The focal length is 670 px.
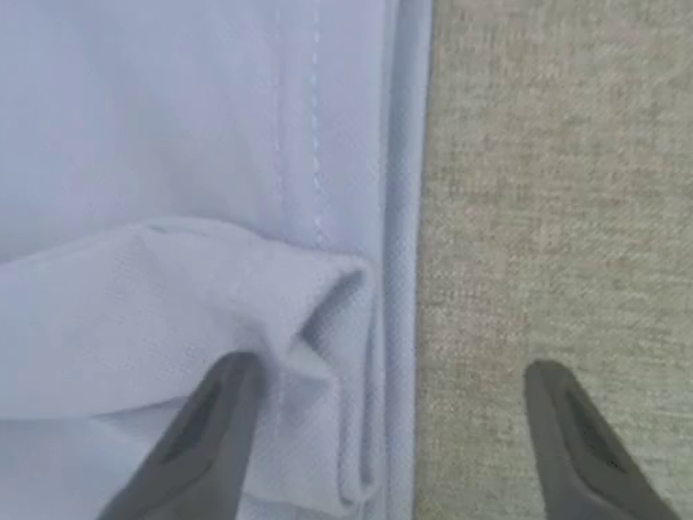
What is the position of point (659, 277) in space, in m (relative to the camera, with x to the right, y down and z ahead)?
(0.049, 0.003, 0.104)

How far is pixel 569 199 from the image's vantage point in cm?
10.7

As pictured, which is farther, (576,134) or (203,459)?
(576,134)

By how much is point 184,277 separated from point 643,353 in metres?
0.077

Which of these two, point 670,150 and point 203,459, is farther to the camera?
point 670,150

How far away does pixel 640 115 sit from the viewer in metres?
0.105

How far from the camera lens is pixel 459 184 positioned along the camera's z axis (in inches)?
4.41

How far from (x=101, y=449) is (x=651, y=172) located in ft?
0.372

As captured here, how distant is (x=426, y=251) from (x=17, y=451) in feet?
0.319

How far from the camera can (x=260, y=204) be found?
116 mm

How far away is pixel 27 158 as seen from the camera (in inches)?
5.23

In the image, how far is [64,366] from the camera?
5.04 inches

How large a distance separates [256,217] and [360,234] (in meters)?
0.019

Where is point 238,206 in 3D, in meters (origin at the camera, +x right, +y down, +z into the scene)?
(-0.019, -0.009, 0.119)

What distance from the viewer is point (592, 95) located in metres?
0.107

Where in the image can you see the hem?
[402,166]

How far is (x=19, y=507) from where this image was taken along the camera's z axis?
141mm

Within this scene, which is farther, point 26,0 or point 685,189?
point 26,0
